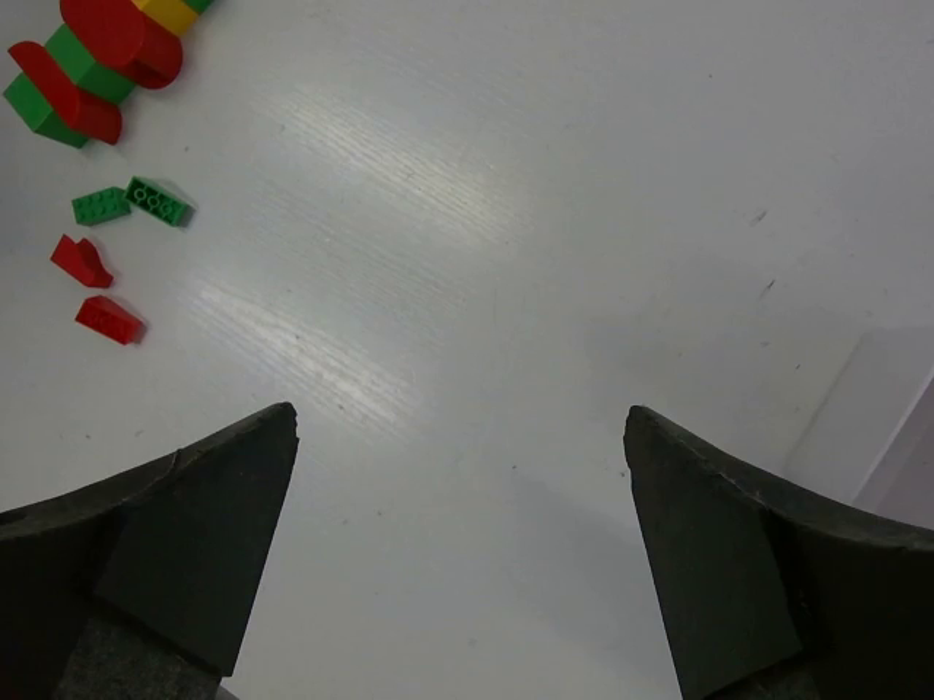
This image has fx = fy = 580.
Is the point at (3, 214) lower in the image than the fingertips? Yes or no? no
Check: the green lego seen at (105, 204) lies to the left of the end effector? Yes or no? yes
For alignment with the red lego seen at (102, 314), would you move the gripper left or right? left
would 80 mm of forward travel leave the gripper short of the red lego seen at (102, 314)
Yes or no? yes
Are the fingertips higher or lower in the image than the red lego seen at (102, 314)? lower
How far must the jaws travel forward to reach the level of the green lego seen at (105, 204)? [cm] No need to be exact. around 21 cm
